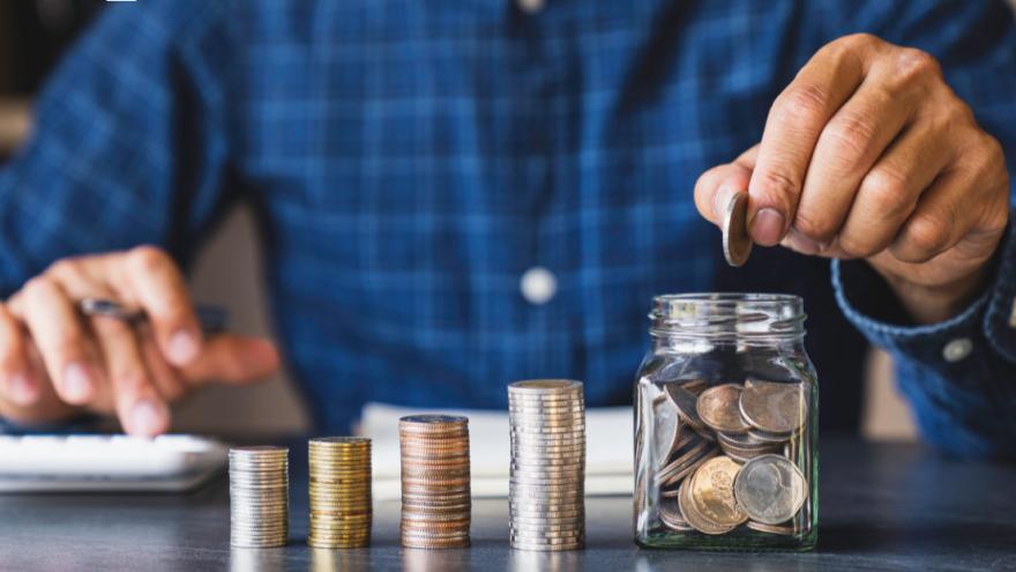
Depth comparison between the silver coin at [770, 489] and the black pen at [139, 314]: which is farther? The black pen, I'd say.
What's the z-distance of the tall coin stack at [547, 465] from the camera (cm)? 67.1cm, roughly.
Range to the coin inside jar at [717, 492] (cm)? Close to 65.8cm.
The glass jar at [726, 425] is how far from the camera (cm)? The camera is 65.3cm from the glass jar at [726, 425].
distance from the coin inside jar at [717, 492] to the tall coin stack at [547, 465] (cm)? Roughly 5.9cm.
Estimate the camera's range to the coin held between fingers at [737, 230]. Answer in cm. I'd estimate 67.0cm.
